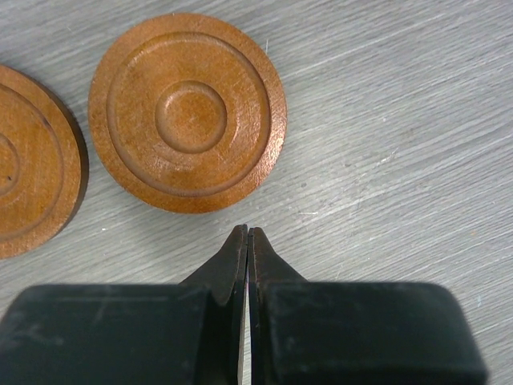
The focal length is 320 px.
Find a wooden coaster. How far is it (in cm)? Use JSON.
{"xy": [187, 107], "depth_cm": 17.9}
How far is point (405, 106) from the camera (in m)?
0.20
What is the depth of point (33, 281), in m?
0.19
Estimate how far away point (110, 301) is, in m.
0.03
